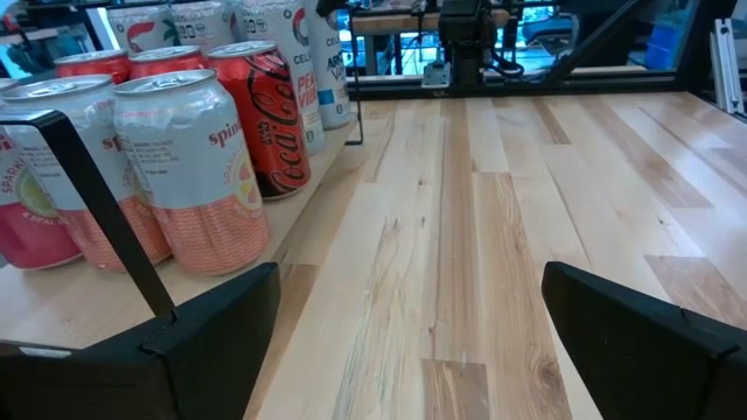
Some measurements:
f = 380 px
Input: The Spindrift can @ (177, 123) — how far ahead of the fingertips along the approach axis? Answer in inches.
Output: 4.4 in
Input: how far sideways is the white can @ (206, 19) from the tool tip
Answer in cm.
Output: left: 17.2 cm
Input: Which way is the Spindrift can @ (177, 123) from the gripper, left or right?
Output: left
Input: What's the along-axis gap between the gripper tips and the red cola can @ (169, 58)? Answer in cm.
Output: 20.6 cm
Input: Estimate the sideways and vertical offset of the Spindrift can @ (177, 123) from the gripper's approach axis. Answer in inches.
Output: left: 4.7 in; up: 1.3 in
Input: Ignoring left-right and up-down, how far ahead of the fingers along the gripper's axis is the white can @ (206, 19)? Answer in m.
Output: 0.298 m
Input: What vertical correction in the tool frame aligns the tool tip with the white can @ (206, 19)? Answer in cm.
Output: up: 10.9 cm
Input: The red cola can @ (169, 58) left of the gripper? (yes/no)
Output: yes
